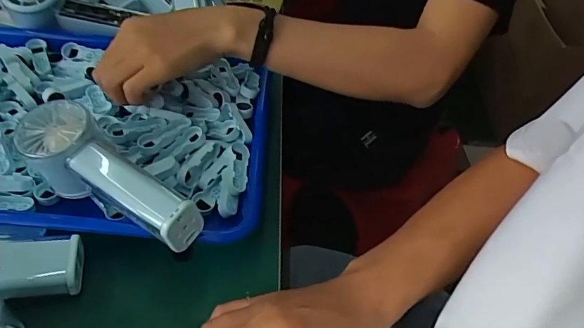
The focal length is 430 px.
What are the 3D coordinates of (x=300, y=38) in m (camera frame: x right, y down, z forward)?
(0.008, -0.110, 0.379)

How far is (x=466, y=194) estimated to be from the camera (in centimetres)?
32.6

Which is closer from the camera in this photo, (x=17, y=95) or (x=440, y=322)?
(x=440, y=322)

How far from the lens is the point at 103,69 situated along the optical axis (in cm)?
35.0

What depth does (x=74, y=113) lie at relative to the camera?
0.33 metres

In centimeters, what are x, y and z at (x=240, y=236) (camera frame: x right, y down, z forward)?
(-3.8, 5.4, 32.3)

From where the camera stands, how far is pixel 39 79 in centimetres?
42.2

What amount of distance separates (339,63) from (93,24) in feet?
0.90

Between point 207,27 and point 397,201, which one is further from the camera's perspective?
point 397,201

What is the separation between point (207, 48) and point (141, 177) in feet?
0.43

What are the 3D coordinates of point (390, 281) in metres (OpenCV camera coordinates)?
(0.065, 0.078, 0.289)

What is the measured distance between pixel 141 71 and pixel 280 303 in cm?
21.4

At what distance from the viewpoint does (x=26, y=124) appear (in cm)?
31.4

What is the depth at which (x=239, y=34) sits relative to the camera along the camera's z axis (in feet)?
1.21

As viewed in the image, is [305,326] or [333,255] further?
[333,255]

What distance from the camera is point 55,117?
328 millimetres

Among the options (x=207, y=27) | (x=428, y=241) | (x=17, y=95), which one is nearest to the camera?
(x=428, y=241)

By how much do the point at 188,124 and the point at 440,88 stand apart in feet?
0.78

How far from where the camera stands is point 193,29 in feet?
1.19

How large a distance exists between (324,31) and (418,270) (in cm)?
22.1

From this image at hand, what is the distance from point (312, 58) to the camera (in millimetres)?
382

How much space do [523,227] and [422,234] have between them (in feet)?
0.21

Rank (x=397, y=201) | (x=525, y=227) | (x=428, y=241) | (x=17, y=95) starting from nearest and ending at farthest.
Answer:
(x=525, y=227)
(x=428, y=241)
(x=17, y=95)
(x=397, y=201)
